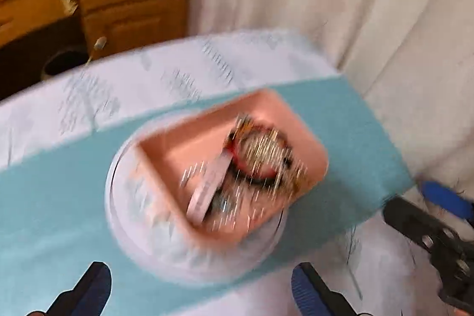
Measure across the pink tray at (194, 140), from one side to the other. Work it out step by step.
Actual span ≈ 13.2 cm
Edge pixels: (200, 113), (271, 216)
Span in the image = √((271 - 200)² + (216 - 113)²) = 125 px
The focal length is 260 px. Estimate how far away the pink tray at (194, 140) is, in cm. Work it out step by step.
Distance from the camera = focal length × actual span / span in the image = 260 × 13.2 / 125 = 27.5 cm
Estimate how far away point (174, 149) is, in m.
0.289
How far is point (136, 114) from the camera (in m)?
0.310
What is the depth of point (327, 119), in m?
0.337
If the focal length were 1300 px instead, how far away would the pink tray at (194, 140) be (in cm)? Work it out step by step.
Distance from the camera = focal length × actual span / span in the image = 1300 × 13.2 / 125 = 137.3 cm
